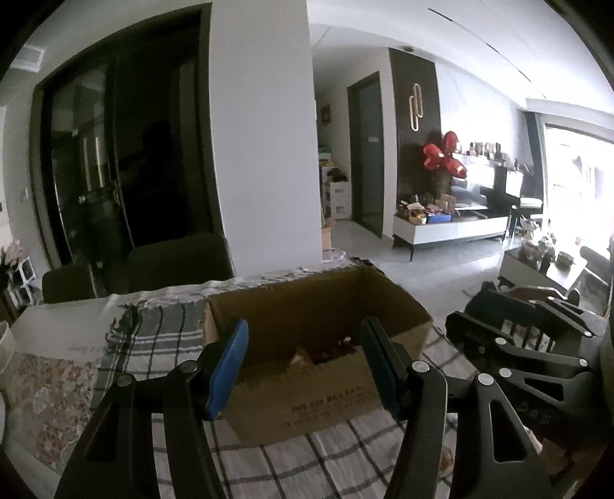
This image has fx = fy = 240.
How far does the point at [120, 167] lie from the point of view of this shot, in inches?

The depth is 42.9 inches.

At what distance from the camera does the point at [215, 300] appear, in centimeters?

Estimated at 28.1 centimeters.

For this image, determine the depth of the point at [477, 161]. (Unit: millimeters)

I'd say 2313 millimeters.

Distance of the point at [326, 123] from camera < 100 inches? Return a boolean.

False

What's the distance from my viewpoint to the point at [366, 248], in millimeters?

Roughly 2567 millimeters.

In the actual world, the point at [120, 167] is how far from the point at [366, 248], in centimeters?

They're about 243.2 centimeters apart.

